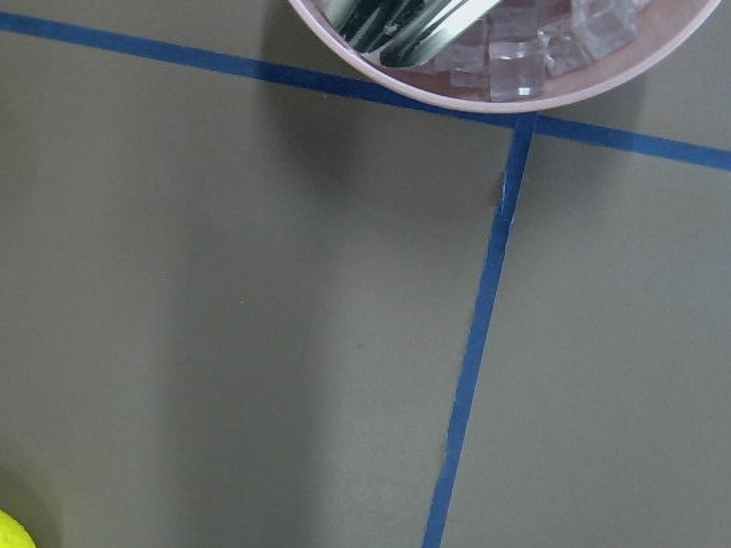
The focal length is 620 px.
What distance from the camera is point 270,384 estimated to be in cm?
34.9

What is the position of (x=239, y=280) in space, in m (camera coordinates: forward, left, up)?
(0.345, 0.070, -0.003)

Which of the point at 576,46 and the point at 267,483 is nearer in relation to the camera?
the point at 576,46

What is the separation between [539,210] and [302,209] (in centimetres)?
12.9

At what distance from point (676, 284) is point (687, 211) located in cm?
3.9

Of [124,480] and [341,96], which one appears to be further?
[124,480]

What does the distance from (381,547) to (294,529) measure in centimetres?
5.1

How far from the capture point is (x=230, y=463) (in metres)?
0.354

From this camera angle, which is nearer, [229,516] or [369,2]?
[369,2]

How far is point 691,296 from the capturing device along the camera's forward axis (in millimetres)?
336

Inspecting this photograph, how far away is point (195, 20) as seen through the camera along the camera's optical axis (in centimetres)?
33.4

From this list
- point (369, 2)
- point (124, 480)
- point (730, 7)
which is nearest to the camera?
point (369, 2)

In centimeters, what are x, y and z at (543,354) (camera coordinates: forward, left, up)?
(34.2, -9.8, -4.4)

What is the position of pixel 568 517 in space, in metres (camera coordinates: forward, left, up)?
(0.349, -0.114, -0.137)

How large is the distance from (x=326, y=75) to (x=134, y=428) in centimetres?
22.7

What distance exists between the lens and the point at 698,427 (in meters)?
0.342

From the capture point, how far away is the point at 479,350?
1.125 ft

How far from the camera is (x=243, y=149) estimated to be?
33.9 centimetres

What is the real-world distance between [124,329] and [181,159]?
0.333ft

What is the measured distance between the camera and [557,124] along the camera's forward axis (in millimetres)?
331

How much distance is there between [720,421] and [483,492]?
5.34 inches

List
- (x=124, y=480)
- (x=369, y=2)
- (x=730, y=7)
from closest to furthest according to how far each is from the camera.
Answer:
1. (x=369, y=2)
2. (x=730, y=7)
3. (x=124, y=480)

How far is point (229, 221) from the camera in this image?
0.342 metres
